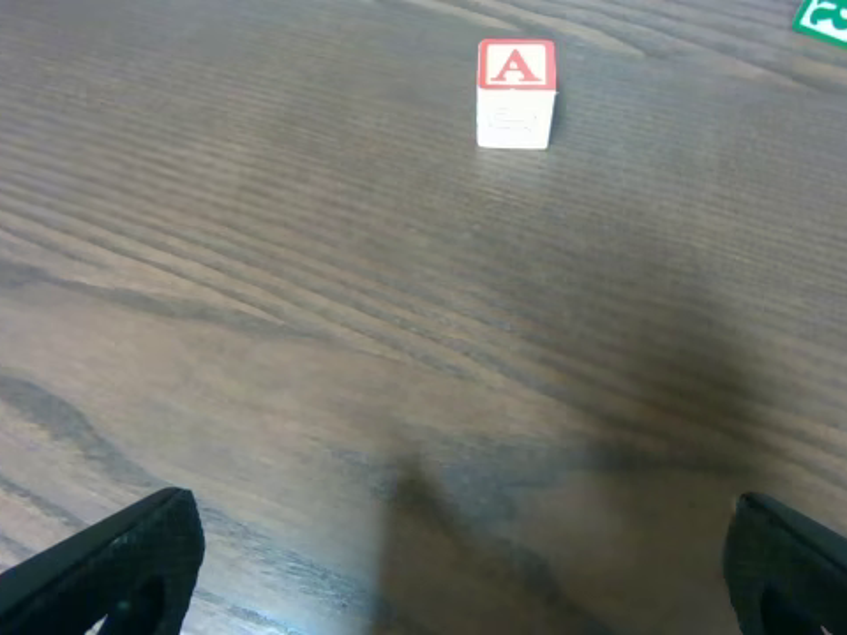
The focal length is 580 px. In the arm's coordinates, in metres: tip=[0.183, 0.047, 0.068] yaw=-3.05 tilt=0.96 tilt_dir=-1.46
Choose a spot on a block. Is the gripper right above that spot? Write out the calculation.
Block: pixel (514, 60)
Going straight down, the gripper lands at: (458, 569)
Error right in the image ≈ 0.020 m
Error up in the image ≈ 0.179 m
Image right, in the arm's axes = (cos(yaw), sin(yaw)) = (cos(-3.05), sin(-3.05)) = (-0.996, -0.091)
Image up, in the arm's axes = (-sin(yaw), cos(yaw)) = (0.091, -0.996)
Move = error right × image right + error up × image up = 0.020 × (-0.996, -0.091) + 0.179 × (0.091, -0.996) = (-0.004, -0.180) m
New position = tip + move = (0.183, 0.047) + (-0.004, -0.180) = (0.179, -0.133) m
Length of the move = √((-0.004)² + (-0.180)²) = 0.180 m
Lined up (within 0.02 m)? 0.180 ≥ 0.02, so no
